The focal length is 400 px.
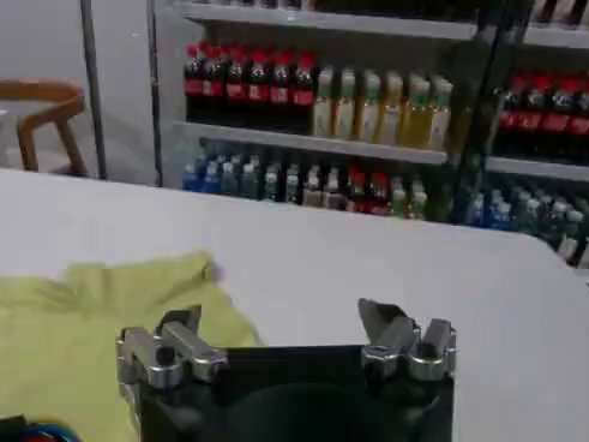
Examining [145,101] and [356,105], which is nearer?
[356,105]

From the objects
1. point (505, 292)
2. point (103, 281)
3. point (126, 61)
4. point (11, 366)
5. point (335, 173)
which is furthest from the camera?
point (126, 61)

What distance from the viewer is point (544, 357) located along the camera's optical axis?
1.187 feet

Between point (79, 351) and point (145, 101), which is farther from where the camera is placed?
point (145, 101)

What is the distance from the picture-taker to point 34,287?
1.237ft

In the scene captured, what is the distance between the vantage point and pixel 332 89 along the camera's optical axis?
1.268 m

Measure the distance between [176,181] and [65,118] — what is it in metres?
0.627

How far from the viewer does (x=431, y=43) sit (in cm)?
146.0

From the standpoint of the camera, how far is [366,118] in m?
1.255

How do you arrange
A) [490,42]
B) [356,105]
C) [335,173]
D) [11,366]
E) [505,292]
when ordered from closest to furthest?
[11,366] < [505,292] < [490,42] < [356,105] < [335,173]

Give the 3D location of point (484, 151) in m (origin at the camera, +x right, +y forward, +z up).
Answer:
(0.538, 1.159, 0.196)

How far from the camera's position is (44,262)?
417 millimetres

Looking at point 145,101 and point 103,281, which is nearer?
point 103,281

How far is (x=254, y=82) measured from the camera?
1.256m

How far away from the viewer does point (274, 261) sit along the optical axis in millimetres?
464

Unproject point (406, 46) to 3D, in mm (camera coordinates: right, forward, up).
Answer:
(403, 1470, 632)

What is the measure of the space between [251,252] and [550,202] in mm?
1232

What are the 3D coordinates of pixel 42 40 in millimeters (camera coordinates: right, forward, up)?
(-1208, 1837, 865)

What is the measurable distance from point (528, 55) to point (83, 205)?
1463mm

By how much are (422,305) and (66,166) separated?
5.226ft

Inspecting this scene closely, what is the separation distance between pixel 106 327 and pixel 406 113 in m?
1.124

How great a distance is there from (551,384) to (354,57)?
54.40 inches

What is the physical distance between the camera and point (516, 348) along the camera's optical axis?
368 millimetres
